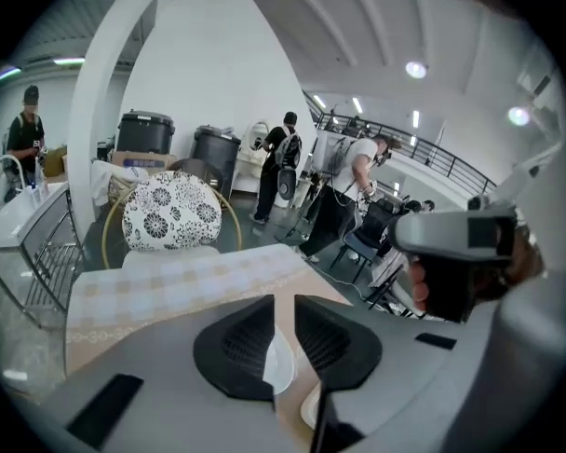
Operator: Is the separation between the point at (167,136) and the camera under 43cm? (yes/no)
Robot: No
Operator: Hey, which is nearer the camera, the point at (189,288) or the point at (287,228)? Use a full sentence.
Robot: Weighing the point at (189,288) against the point at (287,228) for camera distance, the nearer is the point at (189,288).
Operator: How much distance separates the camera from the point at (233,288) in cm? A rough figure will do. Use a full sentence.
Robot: The estimated depth of the point at (233,288) from the camera is 29cm.
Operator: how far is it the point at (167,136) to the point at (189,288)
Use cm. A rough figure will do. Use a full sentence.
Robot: The point at (167,136) and the point at (189,288) are 163cm apart.
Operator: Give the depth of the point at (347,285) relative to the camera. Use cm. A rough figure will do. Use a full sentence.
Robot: The range from the camera to the point at (347,285) is 160cm.
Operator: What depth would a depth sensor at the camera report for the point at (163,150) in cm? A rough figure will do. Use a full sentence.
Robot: The point at (163,150) sits 107cm from the camera.
